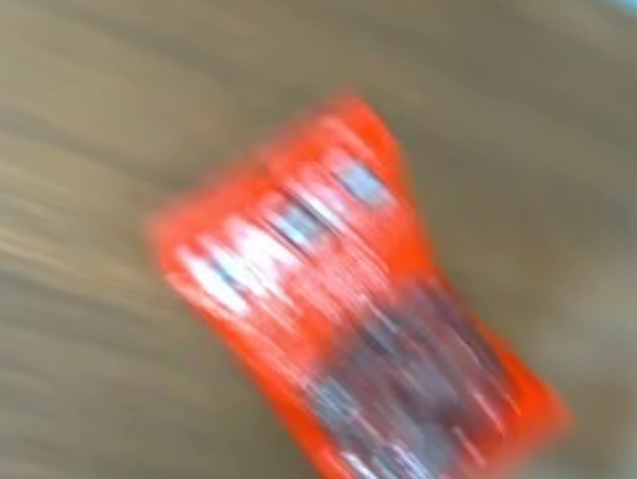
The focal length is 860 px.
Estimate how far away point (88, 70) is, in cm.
33.1
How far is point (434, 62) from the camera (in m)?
0.404
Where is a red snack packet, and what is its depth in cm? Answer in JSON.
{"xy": [292, 247], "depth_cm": 33.9}
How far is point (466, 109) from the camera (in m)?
0.408
